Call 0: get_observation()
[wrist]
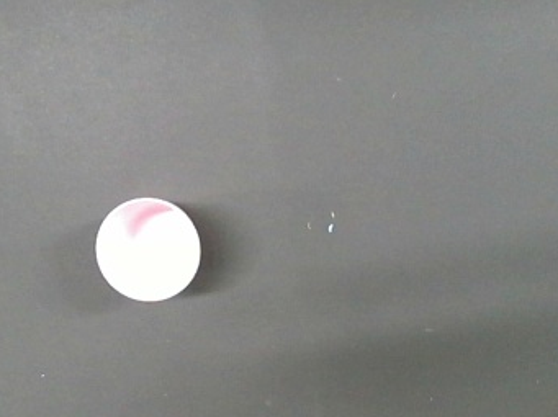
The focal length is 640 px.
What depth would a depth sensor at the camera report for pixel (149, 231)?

0.462 metres.

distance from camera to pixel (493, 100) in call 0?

0.546 metres.

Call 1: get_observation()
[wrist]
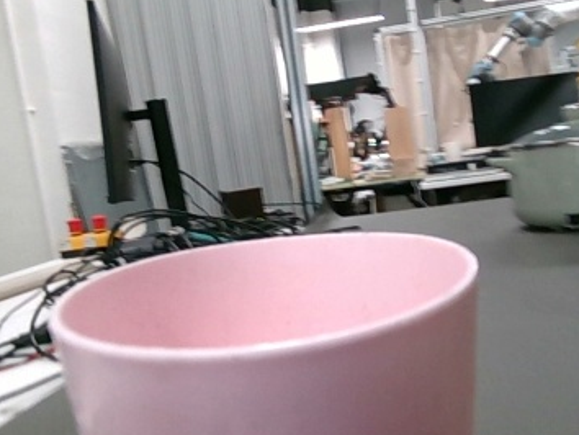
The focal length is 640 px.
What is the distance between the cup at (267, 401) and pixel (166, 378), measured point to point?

0.013 metres.

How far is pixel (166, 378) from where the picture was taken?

0.082 metres.

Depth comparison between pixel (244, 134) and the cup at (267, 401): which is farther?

Pixel (244, 134).

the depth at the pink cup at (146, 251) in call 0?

0.461 metres.

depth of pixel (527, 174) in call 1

0.987 metres.

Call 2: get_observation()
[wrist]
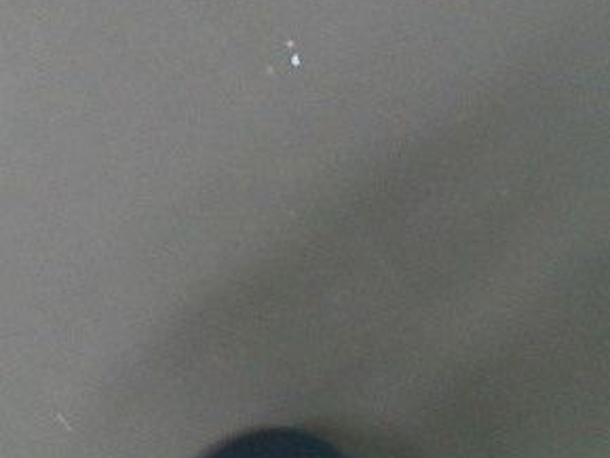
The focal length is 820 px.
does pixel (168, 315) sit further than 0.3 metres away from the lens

Yes.

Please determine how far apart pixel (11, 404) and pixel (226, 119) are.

0.235 metres.

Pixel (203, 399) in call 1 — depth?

0.081 metres.

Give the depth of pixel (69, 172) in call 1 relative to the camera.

2.555 metres.

